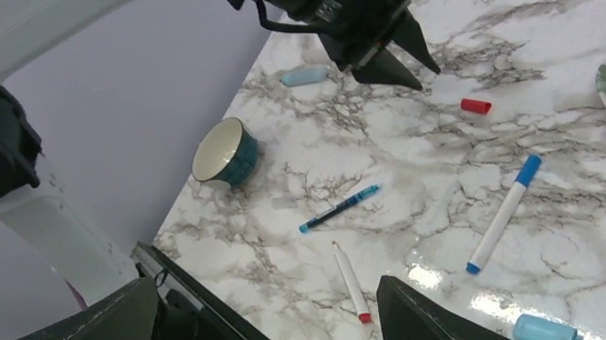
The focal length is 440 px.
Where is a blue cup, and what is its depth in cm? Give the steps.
Position in the image: (225, 152)
Edges: (215, 181), (243, 125)
Apparent size = sqrt((243 - 215)^2 + (181 - 125)^2) = 63 px
True size: about 9.5 cm
Depth = focal length * true size / apparent size = 440 * 9.5 / 63 = 66.3 cm
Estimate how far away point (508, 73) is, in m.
0.461
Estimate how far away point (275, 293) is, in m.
0.556
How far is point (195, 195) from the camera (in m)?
0.788
